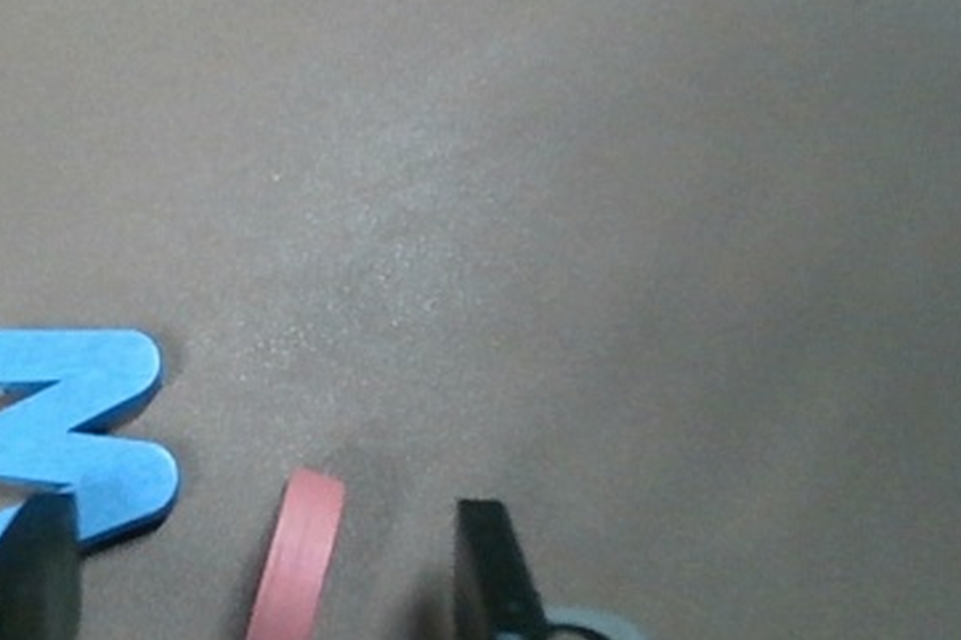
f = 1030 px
- Which way, left or right in the camera's view, would the red letter at (290, 582) move if kicked on the side turned toward the blue zigzag letter at (73, 439)?
Options: left | right
- right
- After the wrist spins the camera half a turn around its viewing axis, where would the blue zigzag letter at (73, 439) be relative to the red letter at (290, 582): right or left?
Options: right | left
- right
